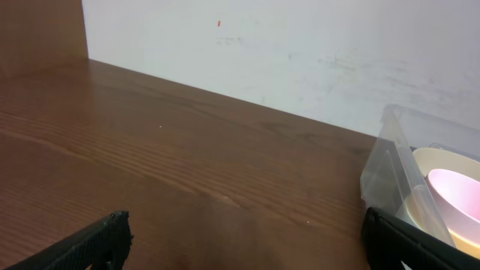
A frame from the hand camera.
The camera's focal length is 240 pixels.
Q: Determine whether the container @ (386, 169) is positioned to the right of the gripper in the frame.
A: Yes
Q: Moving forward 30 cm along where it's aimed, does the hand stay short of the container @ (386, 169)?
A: No
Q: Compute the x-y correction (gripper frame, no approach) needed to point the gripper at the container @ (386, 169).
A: 19.4 cm to the right / 11.0 cm down
